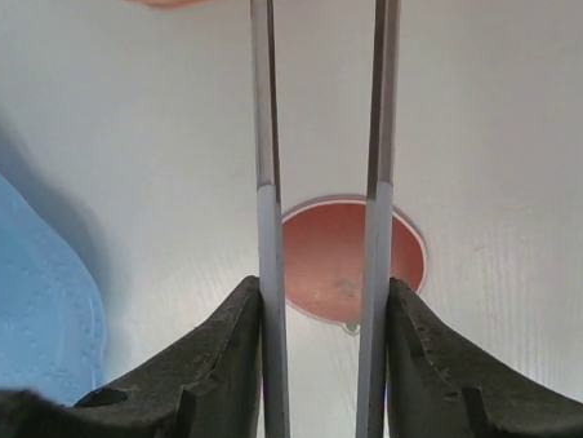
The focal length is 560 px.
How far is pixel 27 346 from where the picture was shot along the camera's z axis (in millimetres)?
364

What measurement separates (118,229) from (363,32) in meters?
0.171

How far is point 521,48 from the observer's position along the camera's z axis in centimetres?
24.7

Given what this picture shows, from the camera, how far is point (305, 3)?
254mm

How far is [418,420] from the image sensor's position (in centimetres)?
8.5

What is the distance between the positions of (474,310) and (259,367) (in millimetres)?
219

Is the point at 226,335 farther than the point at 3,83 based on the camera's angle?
No

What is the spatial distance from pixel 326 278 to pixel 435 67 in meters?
0.127

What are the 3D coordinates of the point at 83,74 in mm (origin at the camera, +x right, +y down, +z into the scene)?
(-103, -72, 284)

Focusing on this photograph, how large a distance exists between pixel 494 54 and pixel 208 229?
172 mm

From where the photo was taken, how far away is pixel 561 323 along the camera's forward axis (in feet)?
0.999

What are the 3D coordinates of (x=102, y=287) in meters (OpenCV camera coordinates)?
(-0.111, 0.041, 0.338)

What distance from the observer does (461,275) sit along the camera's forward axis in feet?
0.986

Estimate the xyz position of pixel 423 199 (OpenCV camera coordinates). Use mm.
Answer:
(69, -10, 285)

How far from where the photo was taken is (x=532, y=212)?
279mm

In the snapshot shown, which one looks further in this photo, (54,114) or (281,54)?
(54,114)

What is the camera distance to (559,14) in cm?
23.9

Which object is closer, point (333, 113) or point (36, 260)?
point (333, 113)

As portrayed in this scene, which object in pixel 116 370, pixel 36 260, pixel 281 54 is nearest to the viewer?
pixel 281 54

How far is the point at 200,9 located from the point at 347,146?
0.094 m

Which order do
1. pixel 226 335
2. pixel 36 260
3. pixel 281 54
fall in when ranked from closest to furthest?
pixel 226 335 < pixel 281 54 < pixel 36 260

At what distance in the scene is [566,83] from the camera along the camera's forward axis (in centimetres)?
25.0

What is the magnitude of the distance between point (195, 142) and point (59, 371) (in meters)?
0.185
